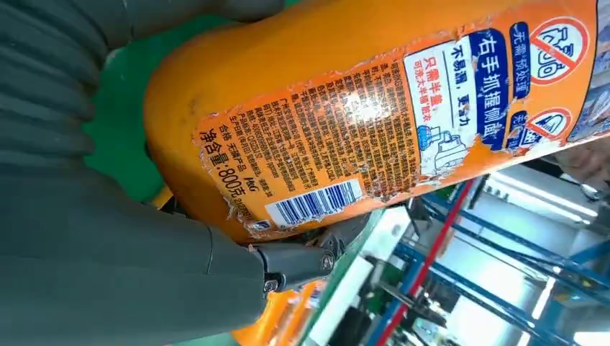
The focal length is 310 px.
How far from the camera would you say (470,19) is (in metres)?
0.092

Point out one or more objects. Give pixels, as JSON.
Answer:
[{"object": "label", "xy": [375, 122]}]
